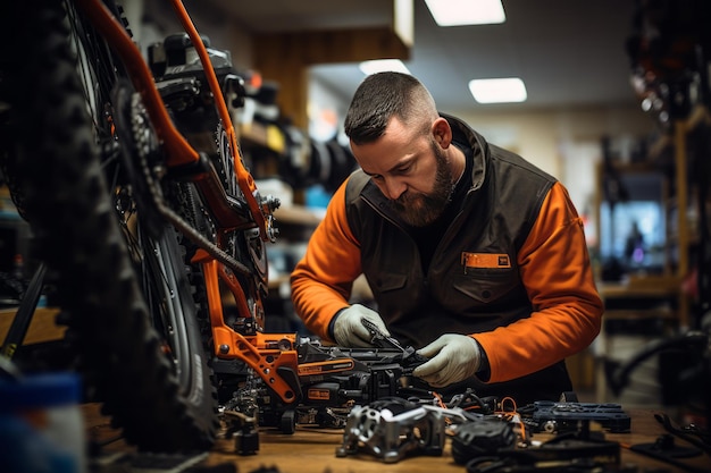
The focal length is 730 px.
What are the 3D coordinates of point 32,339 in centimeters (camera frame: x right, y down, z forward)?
(-66, 21, 149)

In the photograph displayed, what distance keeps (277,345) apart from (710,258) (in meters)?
2.27

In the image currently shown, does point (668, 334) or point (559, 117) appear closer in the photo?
point (668, 334)

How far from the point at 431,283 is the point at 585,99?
6.26 m

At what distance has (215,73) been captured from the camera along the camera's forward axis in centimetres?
134

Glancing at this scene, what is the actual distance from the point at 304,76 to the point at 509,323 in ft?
11.2

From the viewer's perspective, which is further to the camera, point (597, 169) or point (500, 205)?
point (597, 169)

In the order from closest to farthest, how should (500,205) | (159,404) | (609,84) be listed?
1. (159,404)
2. (500,205)
3. (609,84)

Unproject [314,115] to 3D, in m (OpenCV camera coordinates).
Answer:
(-0.36, -1.05, 6.37)

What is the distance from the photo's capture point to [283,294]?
13.1ft

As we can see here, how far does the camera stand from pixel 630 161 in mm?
6684

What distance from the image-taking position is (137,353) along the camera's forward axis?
0.77 meters

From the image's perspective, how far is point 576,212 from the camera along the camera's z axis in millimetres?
1630

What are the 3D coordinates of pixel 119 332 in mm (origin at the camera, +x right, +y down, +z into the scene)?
(-241, 99, 750)

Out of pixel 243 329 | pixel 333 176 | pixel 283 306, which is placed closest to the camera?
pixel 243 329

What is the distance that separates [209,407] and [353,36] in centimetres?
384

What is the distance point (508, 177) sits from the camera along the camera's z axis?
1.66m

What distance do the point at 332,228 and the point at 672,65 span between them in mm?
1747

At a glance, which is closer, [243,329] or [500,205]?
[243,329]

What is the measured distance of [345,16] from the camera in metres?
4.36

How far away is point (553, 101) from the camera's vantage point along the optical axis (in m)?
7.14

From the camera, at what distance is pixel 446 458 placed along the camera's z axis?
926 millimetres

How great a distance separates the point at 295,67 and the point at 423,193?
3.37 meters
